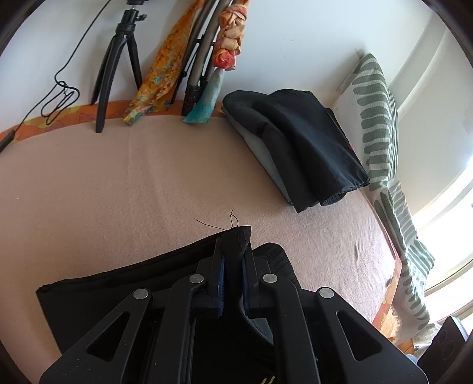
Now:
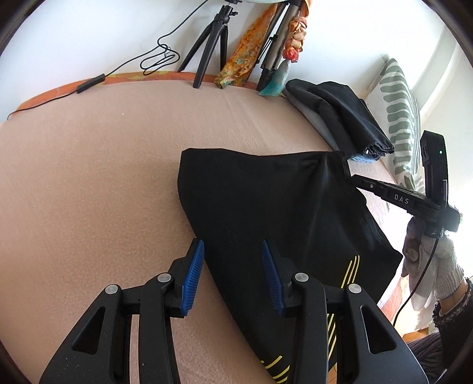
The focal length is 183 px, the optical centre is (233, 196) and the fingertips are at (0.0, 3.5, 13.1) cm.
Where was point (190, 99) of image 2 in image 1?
[82, 158]
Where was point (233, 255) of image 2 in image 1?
out of view
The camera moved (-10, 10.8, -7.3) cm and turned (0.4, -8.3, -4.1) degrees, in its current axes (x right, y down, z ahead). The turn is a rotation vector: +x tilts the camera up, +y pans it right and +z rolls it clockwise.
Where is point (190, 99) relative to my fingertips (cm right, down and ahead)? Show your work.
In image 1: (82, 158)
Lens distortion: too large to triangulate
Estimated depth ≈ 28.6 cm
Right of the camera ≈ -7.7 cm
Down from the camera ≈ -17.2 cm
From the fingertips = (right, down, depth) - fingertips = (-7.7, -17.2, 28.6) - (0.0, 3.5, 13.1) = (-7.7, -20.7, 15.5) cm
Would closing now pinch that exact spot? no
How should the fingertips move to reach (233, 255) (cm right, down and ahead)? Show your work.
In image 1: out of view, so can't triangulate
Estimated depth ≈ 13.6 cm
Right of the camera = (x - centre x) * depth / focal length = (233 - 233) * 13.6 / 183 = 0.0 cm
Down from the camera = (y - centre y) * depth / focal length = (255 - 196) * 13.6 / 183 = 4.4 cm
From the fingertips = (right, down, depth) - fingertips = (0.0, 4.4, 13.6) - (0.0, 3.5, 13.1) = (0.0, 0.9, 0.5) cm
Would closing now pinch that exact spot? maybe
